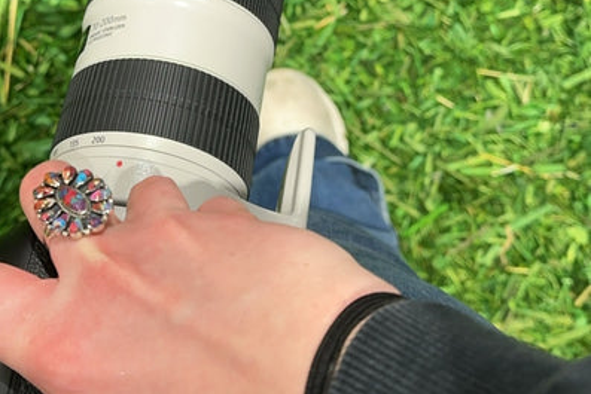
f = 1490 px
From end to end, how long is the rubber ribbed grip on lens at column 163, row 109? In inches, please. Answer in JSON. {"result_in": 3.1}
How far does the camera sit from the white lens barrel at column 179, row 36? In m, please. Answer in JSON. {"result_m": 0.628}
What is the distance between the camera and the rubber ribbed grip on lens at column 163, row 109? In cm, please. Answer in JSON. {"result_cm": 61.4}
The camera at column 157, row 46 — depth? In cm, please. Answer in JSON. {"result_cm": 62.6}
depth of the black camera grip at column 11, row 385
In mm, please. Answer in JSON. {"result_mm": 566}
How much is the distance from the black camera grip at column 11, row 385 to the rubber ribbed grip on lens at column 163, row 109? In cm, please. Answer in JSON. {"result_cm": 12.6}
